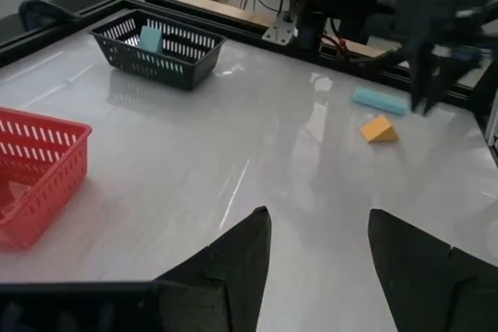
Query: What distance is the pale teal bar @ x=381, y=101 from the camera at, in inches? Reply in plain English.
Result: Its depth is about 20.0 inches.
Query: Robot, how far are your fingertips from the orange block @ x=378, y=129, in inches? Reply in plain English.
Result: The fingertips are 14.3 inches from the orange block @ x=378, y=129.
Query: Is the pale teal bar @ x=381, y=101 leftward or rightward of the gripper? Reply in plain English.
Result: That's right.
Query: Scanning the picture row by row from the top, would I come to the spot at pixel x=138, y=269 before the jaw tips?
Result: No.
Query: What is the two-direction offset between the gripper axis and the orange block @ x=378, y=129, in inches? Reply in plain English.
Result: The in-plane displacement from the gripper axis to the orange block @ x=378, y=129 amounts to 4.5 inches to the right and 1.6 inches down.
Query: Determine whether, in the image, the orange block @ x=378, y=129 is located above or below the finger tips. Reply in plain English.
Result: The orange block @ x=378, y=129 appears above the finger tips in the image.
